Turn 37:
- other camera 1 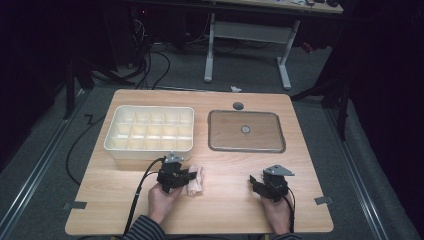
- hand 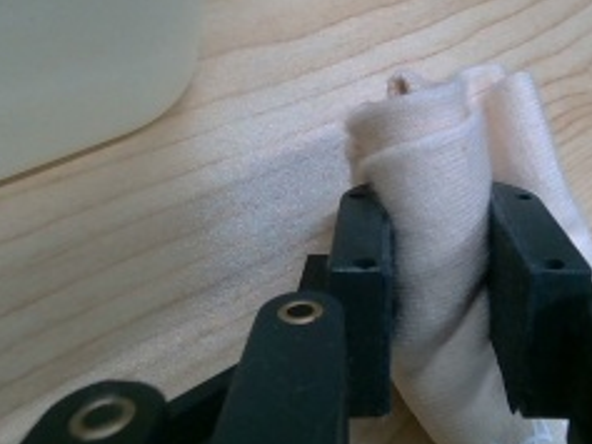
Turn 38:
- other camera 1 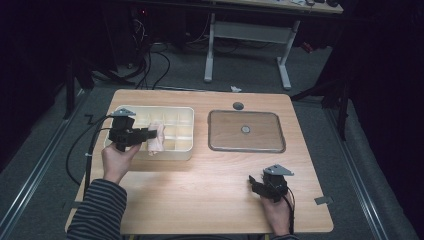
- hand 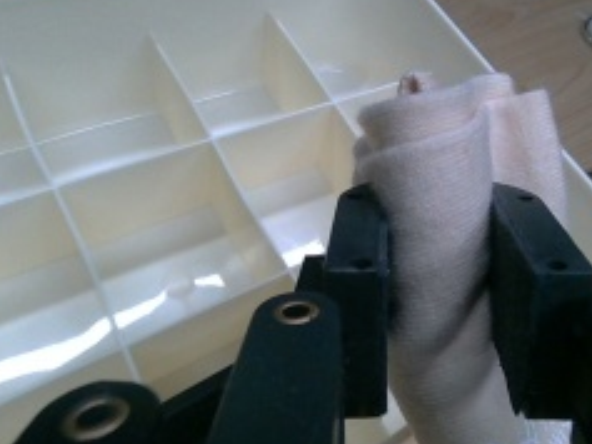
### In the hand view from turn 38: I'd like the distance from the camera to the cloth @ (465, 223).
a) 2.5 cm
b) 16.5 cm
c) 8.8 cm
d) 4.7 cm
c

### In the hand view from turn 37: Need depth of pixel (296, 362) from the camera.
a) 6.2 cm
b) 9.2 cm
a

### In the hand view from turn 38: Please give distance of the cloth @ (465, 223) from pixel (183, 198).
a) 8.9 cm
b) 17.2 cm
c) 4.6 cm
b

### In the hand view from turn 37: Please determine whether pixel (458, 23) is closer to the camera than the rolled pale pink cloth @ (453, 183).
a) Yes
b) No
b

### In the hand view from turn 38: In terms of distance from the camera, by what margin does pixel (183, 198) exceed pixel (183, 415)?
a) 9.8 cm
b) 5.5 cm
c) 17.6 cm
c

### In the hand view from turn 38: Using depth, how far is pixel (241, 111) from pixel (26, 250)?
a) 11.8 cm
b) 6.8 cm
a

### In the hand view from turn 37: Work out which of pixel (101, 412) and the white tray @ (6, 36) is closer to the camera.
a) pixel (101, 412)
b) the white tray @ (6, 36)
a

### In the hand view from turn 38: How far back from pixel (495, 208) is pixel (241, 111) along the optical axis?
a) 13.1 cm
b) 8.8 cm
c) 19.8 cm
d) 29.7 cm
c

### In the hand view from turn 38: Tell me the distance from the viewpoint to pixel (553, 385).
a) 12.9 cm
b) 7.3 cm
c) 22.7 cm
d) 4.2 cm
b

